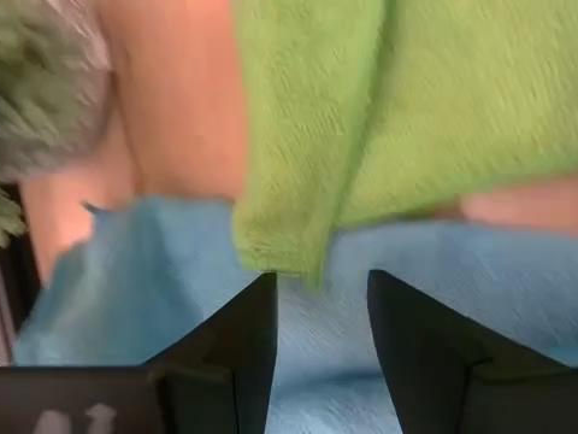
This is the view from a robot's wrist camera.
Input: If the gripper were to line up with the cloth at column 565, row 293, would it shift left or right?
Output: right
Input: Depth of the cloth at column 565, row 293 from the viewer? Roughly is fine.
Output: around 87 mm
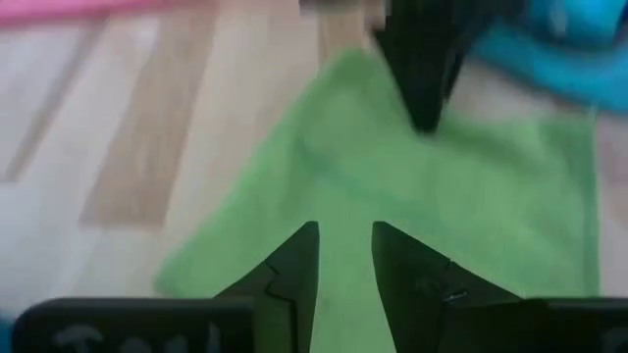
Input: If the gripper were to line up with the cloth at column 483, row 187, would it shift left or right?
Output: right
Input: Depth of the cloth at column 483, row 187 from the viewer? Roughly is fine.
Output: around 193 mm
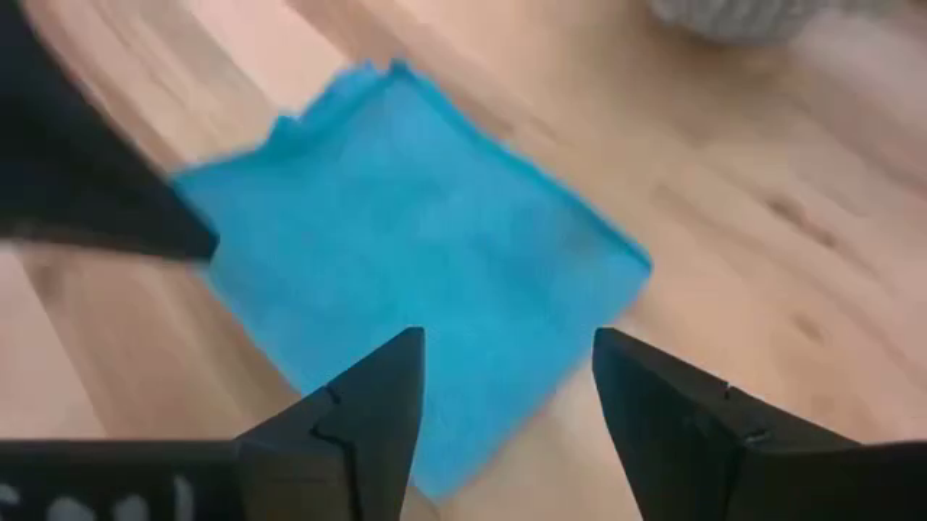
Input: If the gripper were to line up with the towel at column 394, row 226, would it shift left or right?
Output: left
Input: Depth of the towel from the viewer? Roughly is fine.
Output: around 196 mm
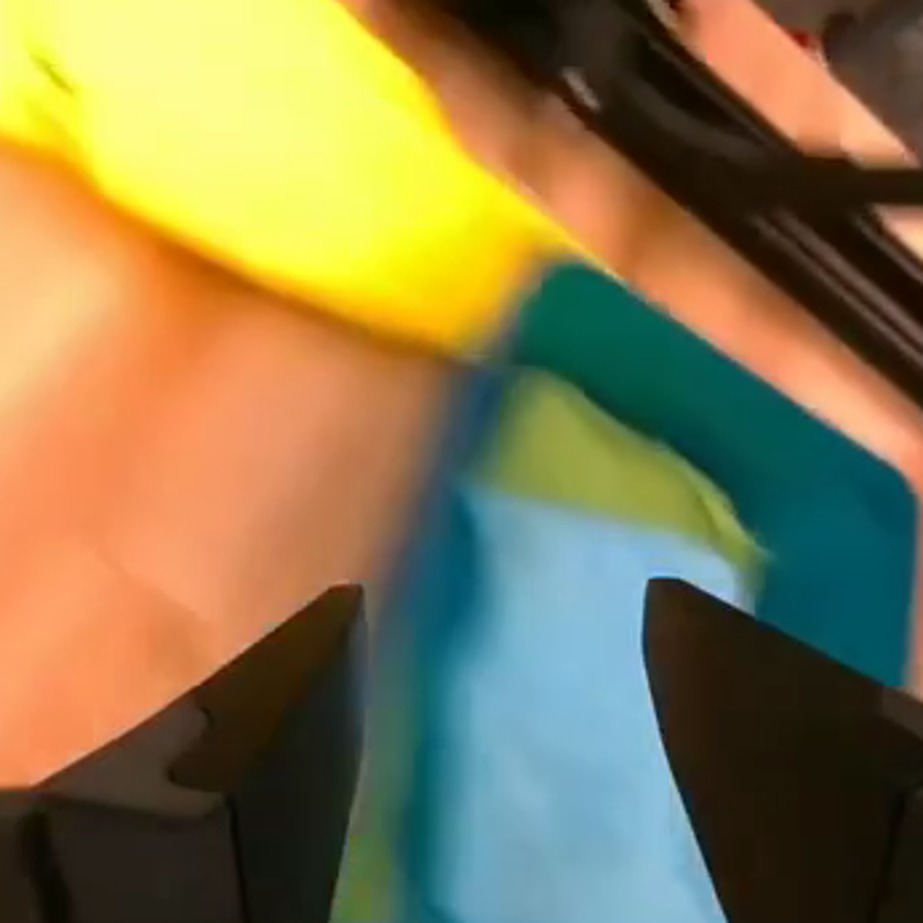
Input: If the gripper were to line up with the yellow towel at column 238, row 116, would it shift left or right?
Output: left
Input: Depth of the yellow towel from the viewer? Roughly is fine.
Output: around 296 mm
